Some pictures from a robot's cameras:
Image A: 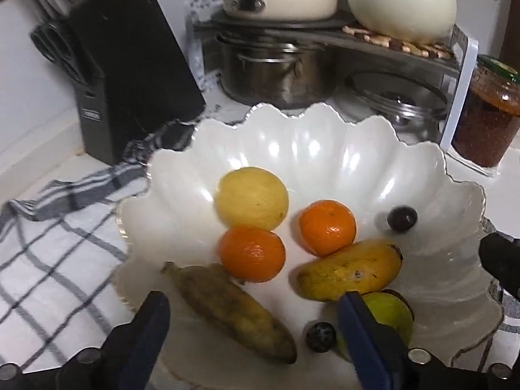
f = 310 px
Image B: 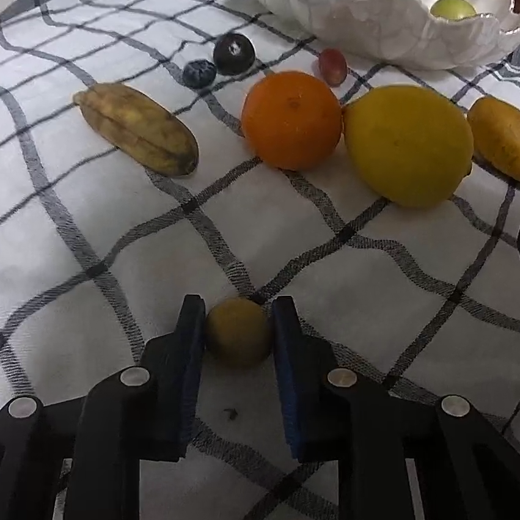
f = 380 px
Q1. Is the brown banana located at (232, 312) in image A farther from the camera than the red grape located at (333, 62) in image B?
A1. No

